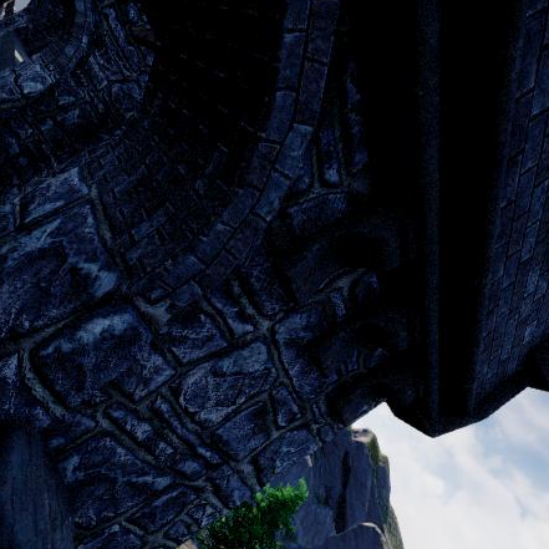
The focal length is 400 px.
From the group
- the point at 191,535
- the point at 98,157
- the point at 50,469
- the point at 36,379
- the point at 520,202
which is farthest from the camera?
the point at 191,535

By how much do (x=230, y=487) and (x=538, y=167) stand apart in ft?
12.4

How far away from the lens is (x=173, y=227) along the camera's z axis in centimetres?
237

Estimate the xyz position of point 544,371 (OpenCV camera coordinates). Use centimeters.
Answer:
(290, 104, 455)

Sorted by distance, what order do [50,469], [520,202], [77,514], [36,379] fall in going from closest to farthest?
[36,379], [50,469], [520,202], [77,514]

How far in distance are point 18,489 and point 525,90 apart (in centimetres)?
322

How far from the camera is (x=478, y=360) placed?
3801mm

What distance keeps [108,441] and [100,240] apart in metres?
1.42

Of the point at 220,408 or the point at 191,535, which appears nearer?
the point at 220,408

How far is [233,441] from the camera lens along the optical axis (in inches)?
141

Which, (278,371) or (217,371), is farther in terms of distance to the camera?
(278,371)

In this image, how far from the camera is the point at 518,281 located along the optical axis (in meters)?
3.41

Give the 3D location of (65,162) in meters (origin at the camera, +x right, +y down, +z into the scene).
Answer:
(-4.51, -2.41, 8.20)

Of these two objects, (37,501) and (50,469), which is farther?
(50,469)

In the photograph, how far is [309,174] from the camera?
2.36 m

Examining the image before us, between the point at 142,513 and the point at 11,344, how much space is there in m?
2.23

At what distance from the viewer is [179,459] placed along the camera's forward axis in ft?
10.9

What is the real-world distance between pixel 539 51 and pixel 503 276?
1.70 meters

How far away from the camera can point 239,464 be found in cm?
387

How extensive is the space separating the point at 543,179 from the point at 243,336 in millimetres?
2248

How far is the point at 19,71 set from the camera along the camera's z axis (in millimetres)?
8097

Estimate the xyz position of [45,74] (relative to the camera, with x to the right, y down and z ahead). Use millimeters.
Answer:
(-4618, -4033, 7617)

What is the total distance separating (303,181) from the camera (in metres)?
2.36
